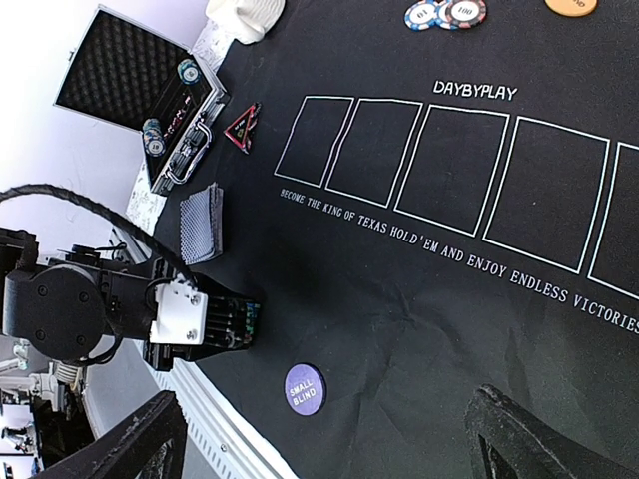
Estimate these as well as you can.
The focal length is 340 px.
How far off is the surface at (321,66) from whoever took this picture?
35.2 cm or so.
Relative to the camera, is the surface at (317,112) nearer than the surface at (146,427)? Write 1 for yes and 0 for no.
0
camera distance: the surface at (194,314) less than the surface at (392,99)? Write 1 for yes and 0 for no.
1
